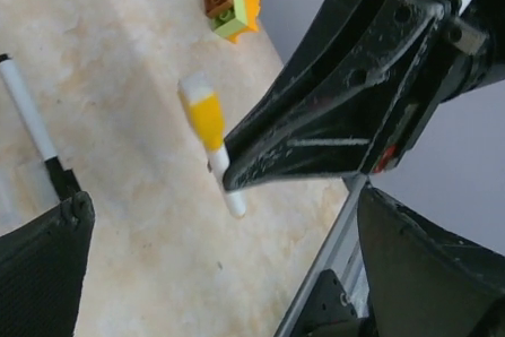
The camera sees the yellow cap seen at column 203, row 117 at a depth of 195 mm.
The yellow-orange block seen at column 252, row 3 lies roughly 423 mm from the fingertips.
To be in line with the yellow cap seen at column 203, row 117, the fingertips should slide 10 mm to the left.
